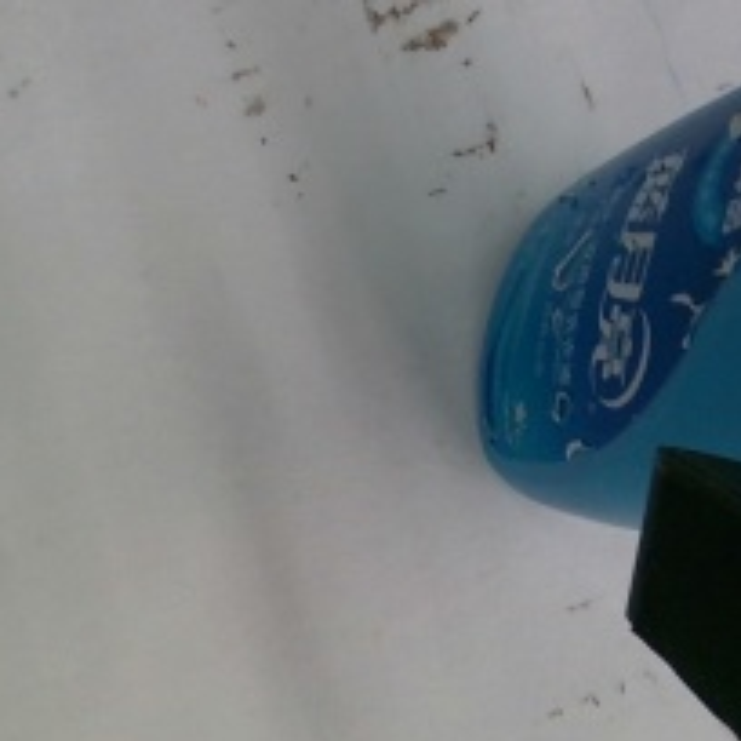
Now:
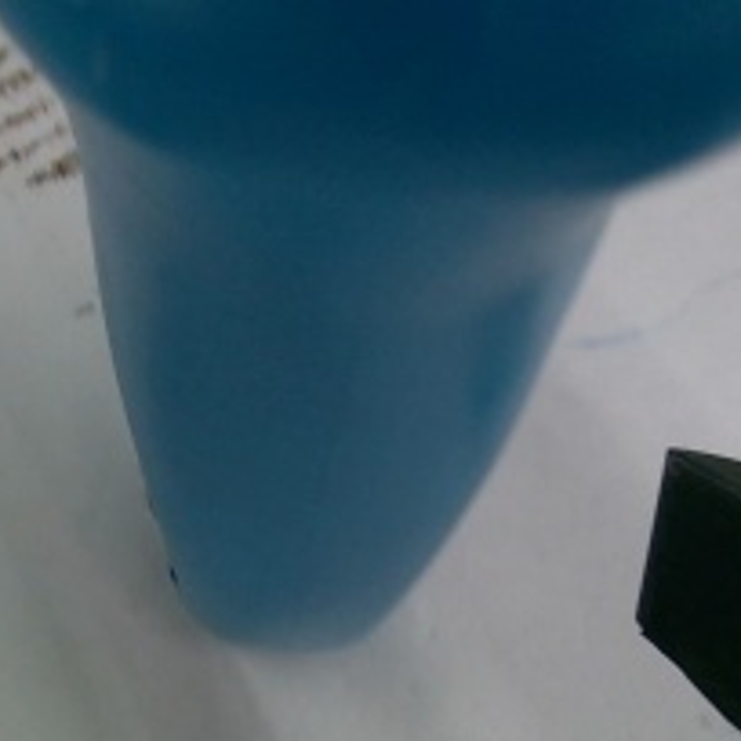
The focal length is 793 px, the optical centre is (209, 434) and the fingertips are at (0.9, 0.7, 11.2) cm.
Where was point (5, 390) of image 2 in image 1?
[363, 253]
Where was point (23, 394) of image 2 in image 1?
[378, 259]
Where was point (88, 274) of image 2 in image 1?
[447, 157]
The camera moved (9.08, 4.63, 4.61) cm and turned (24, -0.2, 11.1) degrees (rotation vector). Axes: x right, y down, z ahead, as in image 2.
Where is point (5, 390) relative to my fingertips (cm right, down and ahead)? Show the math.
Same point in image 1: (363, 253)
Lens distortion: small
Corrected for the turn = (363, 253) rotated by (-24, 0.2, -11.1) degrees = (359, 562)
Disparity in x = 359 - 5 = 354 px
Pixels from centre = 359 - 209 = 150 px
Depth = (focal length * move right - pixels from centre * move ahead) / disparity = (793 * 9.08 - 150 * 4.61) / 354 = (7200.44 - 691.5) / 354 = 6508.94 / 354 = 18.4 cm
Right of the camera = (x - centre x) * depth / focal length = (5 - 209) * 18.4 / 793 = -4.7 cm
Down from the camera = (y - centre y) * depth / focal length = (390 - 434) * 18.4 / 793 = -1.0 cm
From the fingertips = (right, down, depth) - fingertips = (-4.7, -1.0, 18.4) - (0.9, 0.7, 11.2) = (-5.6, -1.7, 7.2) cm
Would the fingertips close on that exact spot? no
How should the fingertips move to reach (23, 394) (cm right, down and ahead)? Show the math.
Same point in image 1: (378, 259)
Lens distortion: small
Corrected for the turn = (378, 259) rotated by (-24, 0.2, -11.1) degrees = (375, 564)
Disparity in x = 375 - 23 = 352 px
Pixels from centre = 375 - 209 = 166 px
Depth = (focal length * move right - pixels from centre * move ahead) / disparity = (793 * 9.08 - 166 * 4.61) / 352 = (7200.44 - 765.26) / 352 = 6435.18 / 352 = 18.3 cm
Right of the camera = (x - centre x) * depth / focal length = (23 - 209) * 18.3 / 793 = -4.3 cm
Down from the camera = (y - centre y) * depth / focal length = (394 - 434) * 18.3 / 793 = -0.9 cm
From the fingertips = (right, down, depth) - fingertips = (-4.3, -0.9, 18.3) - (0.9, 0.7, 11.2) = (-5.2, -1.6, 7.1) cm
Would the fingertips close on that exact spot? no
